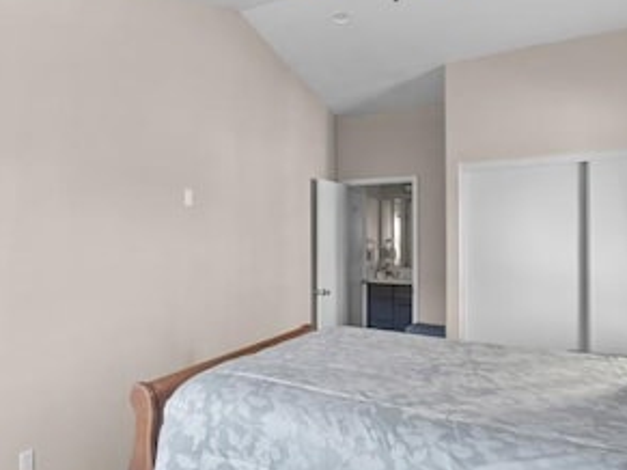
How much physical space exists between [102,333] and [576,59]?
3.75m

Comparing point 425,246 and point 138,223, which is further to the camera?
point 425,246

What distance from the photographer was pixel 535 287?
428 cm

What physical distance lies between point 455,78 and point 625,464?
3.60 metres

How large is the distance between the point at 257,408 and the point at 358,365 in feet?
2.06

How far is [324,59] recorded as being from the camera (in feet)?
14.8

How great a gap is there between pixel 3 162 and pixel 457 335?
3.55 metres

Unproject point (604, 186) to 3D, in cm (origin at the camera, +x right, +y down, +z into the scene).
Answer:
(190, -31, 410)

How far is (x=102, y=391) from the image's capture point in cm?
266

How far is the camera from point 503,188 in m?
4.36

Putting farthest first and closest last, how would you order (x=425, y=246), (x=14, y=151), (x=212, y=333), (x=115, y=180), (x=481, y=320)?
(x=425, y=246), (x=481, y=320), (x=212, y=333), (x=115, y=180), (x=14, y=151)

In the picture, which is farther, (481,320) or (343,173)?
(343,173)

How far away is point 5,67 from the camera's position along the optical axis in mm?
2172

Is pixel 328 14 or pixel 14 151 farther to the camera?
pixel 328 14

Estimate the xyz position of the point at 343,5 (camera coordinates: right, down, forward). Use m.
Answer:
(0.14, -1.54, 3.73)

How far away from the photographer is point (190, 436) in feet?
5.47

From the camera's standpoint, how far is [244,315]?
3.93 m

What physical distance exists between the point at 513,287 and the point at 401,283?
1799mm

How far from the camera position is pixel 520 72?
4343mm

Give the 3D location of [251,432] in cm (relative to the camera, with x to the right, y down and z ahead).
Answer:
(-21, 64, 162)

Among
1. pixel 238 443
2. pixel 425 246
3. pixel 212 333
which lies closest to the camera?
pixel 238 443

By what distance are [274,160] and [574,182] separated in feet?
7.10

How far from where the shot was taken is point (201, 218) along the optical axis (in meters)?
3.48
